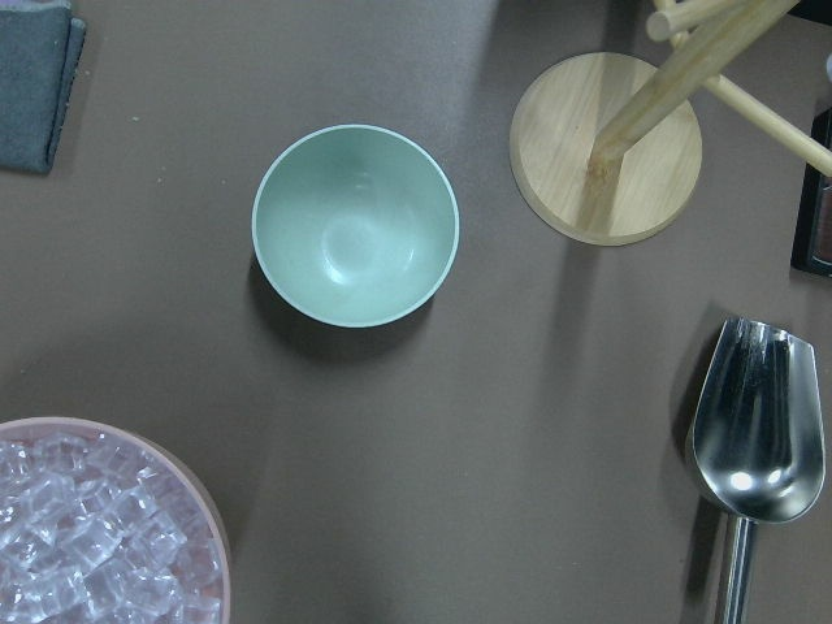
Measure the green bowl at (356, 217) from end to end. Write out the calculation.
True size ≈ 13.4 cm
Edges: (252, 226), (458, 226)
Size in the image = 458 - 252 = 206 px
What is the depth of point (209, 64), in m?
0.45
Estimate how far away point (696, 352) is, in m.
0.46
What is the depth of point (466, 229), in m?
0.45
